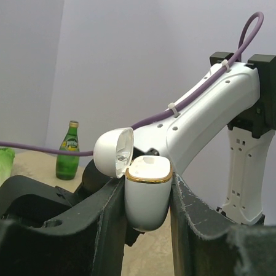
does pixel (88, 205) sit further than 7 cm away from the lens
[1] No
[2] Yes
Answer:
2
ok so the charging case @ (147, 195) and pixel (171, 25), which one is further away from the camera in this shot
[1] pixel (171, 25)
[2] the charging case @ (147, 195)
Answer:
1
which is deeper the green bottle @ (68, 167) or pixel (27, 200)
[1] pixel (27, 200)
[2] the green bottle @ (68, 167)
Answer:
2
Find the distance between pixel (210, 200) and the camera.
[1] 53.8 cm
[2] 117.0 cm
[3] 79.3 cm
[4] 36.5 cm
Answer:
3
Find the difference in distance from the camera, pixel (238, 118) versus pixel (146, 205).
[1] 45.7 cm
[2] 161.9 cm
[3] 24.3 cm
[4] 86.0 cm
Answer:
3
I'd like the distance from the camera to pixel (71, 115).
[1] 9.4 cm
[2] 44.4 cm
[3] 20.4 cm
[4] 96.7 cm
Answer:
4
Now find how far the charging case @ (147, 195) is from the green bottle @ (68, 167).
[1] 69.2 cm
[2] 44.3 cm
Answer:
1
